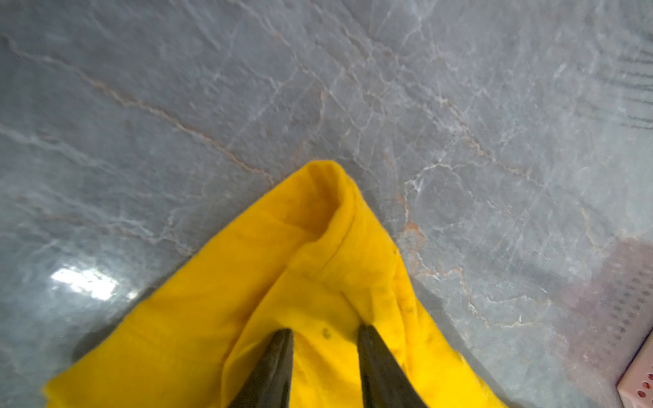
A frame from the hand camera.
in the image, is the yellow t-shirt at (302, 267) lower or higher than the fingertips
higher
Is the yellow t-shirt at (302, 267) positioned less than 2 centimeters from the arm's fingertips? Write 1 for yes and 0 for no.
0
